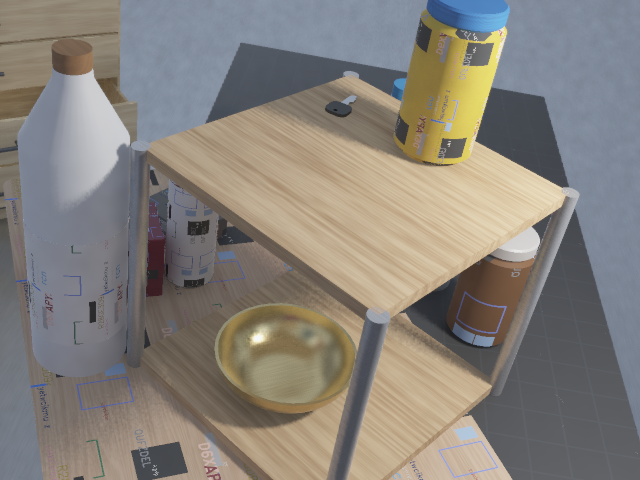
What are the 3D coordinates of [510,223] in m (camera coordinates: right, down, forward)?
(0.149, -0.013, 0.659)

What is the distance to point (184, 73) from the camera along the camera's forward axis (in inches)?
127.38

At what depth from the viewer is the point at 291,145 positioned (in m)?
0.71

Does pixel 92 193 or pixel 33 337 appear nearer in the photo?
pixel 92 193

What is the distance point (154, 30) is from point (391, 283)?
316.0cm

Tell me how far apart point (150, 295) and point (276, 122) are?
264 mm

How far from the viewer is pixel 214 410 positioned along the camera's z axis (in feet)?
2.50

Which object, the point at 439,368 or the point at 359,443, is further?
the point at 439,368

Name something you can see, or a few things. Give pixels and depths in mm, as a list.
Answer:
- jar (450, 79): 661 mm
- bottle (75, 218): 679 mm

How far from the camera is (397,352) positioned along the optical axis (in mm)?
861

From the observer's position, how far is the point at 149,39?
343.4 cm

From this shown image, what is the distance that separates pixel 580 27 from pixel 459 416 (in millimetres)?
3915

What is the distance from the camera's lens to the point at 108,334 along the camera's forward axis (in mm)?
773

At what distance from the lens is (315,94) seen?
0.79 metres

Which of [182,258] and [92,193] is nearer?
[92,193]

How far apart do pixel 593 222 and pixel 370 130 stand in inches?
87.87

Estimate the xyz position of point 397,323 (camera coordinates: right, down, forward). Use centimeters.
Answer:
(8.3, 8.9, 89.7)

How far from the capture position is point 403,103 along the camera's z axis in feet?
2.31
